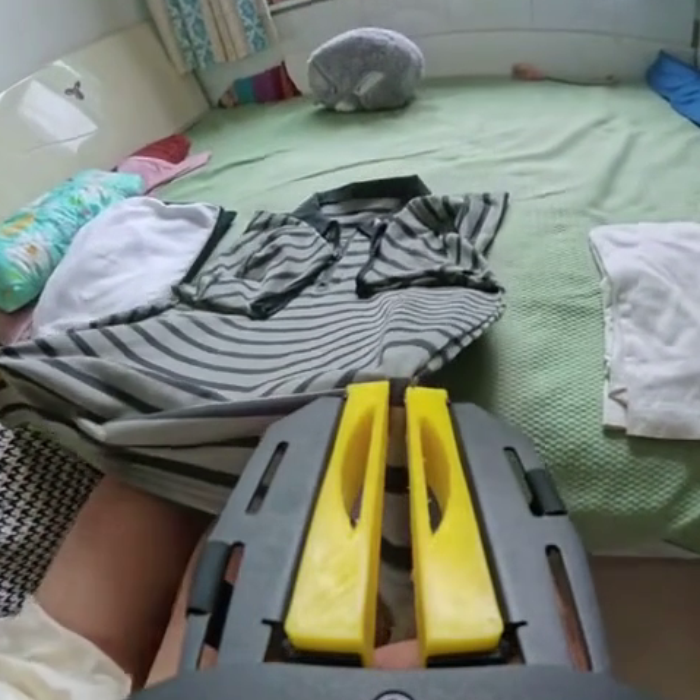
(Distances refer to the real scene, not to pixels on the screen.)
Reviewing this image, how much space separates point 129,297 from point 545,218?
0.668m

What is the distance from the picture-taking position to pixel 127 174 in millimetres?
1114

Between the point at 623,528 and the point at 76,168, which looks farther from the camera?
the point at 76,168

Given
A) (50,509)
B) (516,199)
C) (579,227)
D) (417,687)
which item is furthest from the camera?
(50,509)

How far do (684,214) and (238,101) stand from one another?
1.874 meters

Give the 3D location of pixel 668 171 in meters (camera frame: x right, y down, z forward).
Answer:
(0.627, -0.391, 0.633)

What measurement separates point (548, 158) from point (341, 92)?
2.727 ft

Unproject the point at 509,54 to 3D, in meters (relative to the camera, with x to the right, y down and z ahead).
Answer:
(0.551, -1.144, 1.269)

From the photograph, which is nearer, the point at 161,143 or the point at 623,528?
the point at 623,528

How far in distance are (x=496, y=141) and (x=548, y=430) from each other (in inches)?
30.24

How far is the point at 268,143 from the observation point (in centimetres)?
124.3

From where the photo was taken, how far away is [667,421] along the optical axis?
1.038 ft

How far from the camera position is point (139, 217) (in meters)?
0.735

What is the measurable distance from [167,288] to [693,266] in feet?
2.503

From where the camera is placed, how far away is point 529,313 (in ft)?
1.543

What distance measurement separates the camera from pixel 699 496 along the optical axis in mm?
291

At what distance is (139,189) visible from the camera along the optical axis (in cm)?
113.1

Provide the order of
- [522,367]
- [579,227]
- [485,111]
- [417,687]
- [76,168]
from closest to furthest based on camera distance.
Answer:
1. [417,687]
2. [522,367]
3. [579,227]
4. [485,111]
5. [76,168]

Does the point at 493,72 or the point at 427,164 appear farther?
the point at 493,72

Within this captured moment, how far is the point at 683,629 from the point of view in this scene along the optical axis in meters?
0.468

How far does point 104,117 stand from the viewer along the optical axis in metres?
1.300

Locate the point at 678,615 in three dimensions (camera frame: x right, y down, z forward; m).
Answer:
(0.604, 0.486, 0.488)

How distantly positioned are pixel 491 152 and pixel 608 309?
54.4 cm
